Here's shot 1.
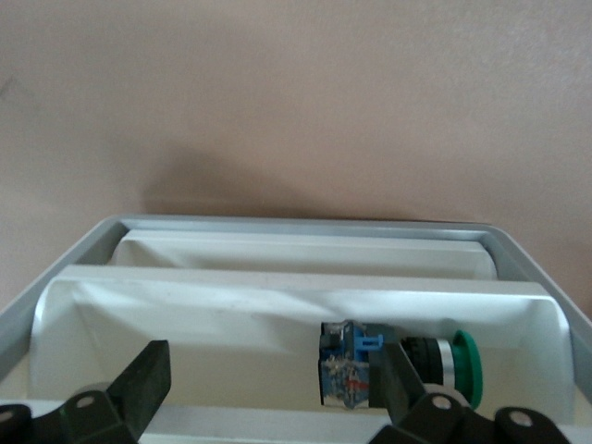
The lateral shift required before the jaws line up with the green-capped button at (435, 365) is 76 mm right.
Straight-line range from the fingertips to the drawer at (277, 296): 31 mm.
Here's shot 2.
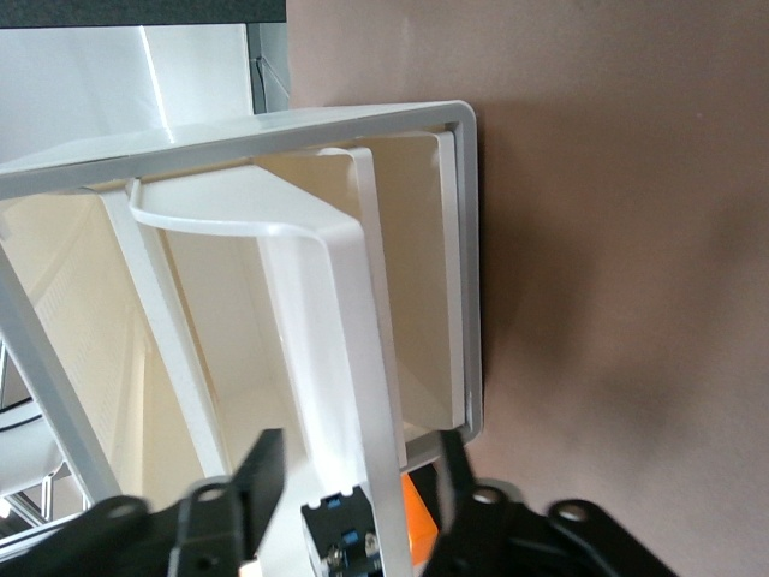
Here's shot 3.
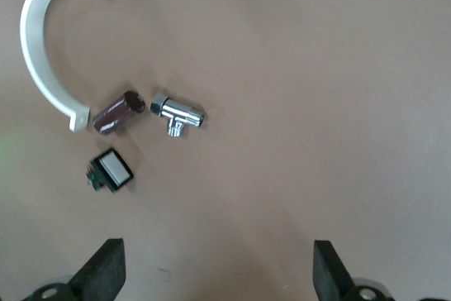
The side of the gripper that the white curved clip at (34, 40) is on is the left.
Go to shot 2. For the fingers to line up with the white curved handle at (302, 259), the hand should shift 15 mm left.
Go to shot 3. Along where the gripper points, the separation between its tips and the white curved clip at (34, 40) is 229 mm.
